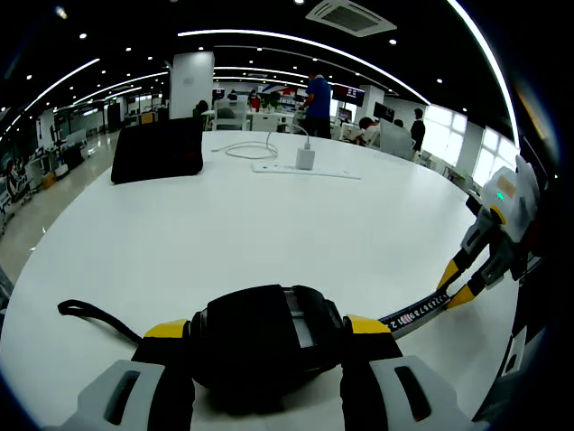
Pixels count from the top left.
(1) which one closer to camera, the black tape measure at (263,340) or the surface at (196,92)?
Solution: The black tape measure at (263,340)
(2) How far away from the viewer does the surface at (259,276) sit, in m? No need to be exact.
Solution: 0.19 meters
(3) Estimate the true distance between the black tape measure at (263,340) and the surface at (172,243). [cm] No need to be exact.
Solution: 20 centimeters
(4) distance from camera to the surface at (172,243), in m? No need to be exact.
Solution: 0.20 meters
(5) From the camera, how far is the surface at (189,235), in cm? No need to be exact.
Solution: 22 centimeters
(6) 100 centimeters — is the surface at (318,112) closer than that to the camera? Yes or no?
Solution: No
